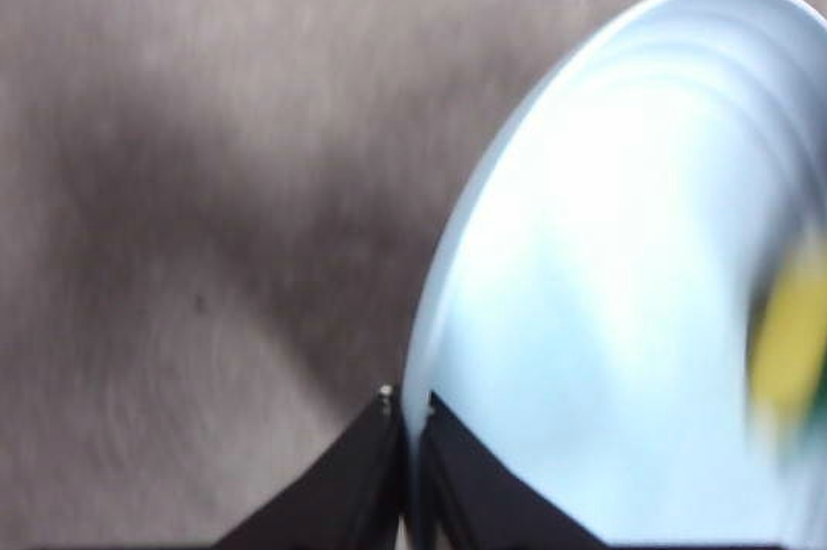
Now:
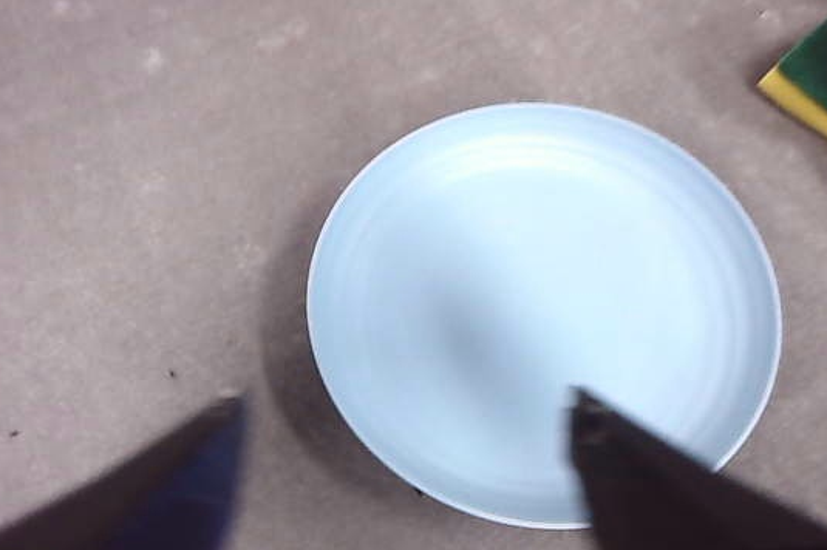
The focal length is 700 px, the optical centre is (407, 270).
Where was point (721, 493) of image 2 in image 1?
on the gripper
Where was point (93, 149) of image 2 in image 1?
out of view
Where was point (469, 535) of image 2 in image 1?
out of view
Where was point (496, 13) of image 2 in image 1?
out of view
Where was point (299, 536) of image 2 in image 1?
out of view
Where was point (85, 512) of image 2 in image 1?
on the gripper
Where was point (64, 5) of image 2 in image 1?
out of view
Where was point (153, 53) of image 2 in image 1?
out of view
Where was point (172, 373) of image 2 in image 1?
out of view
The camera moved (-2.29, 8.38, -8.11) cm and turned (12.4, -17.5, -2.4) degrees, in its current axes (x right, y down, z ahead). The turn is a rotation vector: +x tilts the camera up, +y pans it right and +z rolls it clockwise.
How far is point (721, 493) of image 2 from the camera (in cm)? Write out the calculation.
In image 1: it moves with the camera, so can't triangulate
Depth by eye ≈ 8.9 cm
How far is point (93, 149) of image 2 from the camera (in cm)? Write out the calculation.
In image 1: out of view, so can't triangulate
Depth by eye ≈ 38.4 cm
